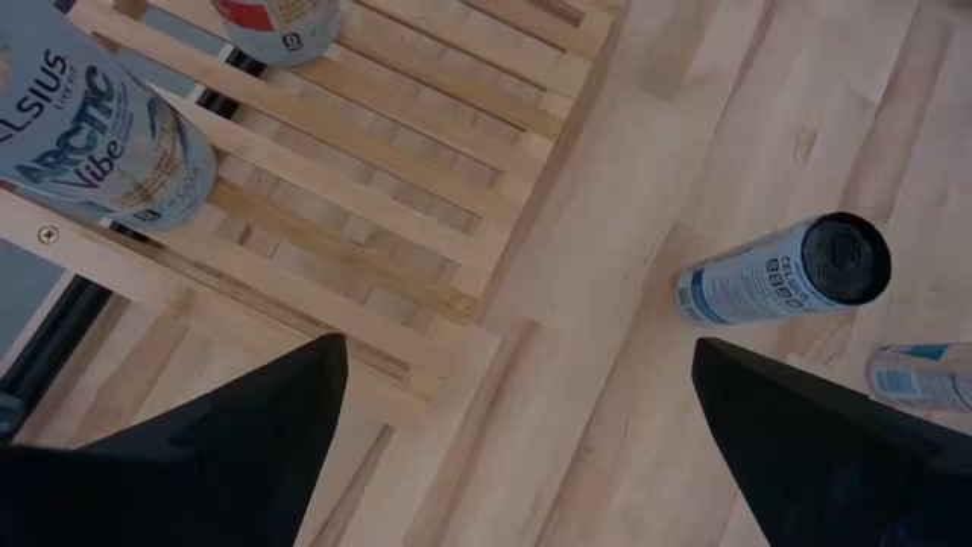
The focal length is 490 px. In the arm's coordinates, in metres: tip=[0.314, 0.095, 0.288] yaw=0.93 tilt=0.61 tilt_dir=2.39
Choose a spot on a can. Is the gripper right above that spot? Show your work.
Can: pixel (814, 268)
Spot straight below the gripper: (476, 394)
Error right in the picture ≈ 0.185 m
Error up in the picture ≈ 0.065 m
Picture right, in the arm's axes = (cos(yaw), sin(yaw)) = (cos(0.93), sin(0.93)) = (0.598, 0.802)
Picture up, in the arm's axes = (-sin(yaw), cos(yaw)) = (-0.802, 0.598)
Move = error right × picture right + error up × picture up = 0.185 × (0.598, 0.802) + 0.065 × (-0.802, 0.598) = (0.058, 0.187) m
Goal = tip + move = (0.314, 0.095) + (0.058, 0.187) = (0.372, 0.282) m
Length of the move = √(0.058² + 0.187²) = 0.196 m
Lined up (within 0.02 m)? 0.196 ≥ 0.02, so no
